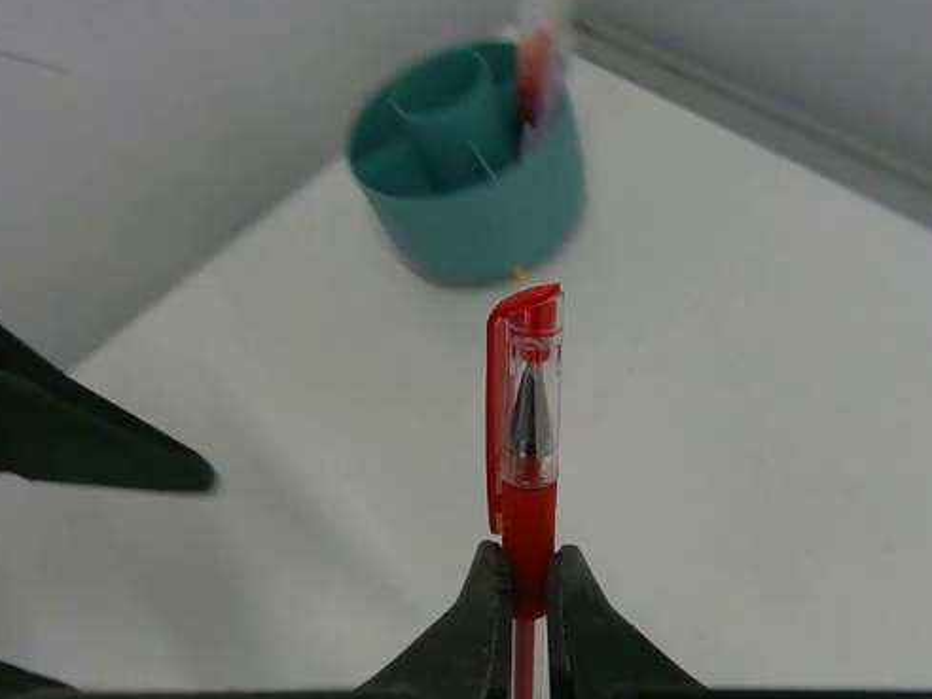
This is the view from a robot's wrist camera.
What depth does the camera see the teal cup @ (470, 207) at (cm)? I'd say 43.9 centimetres.
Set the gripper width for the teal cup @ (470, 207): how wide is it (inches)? It's about 5.4 inches across.
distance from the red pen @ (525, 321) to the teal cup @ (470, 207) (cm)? Looks like 34.5 centimetres.
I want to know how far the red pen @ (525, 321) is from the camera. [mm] It's about 119 millimetres away.
